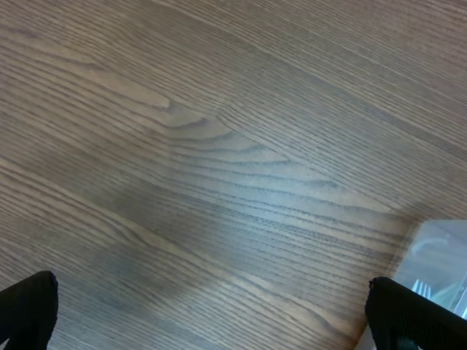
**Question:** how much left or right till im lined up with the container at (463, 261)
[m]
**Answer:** right by 0.192 m

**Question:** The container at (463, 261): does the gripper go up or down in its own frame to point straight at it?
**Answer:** down

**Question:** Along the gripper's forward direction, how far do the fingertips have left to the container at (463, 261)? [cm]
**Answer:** 11.7 cm

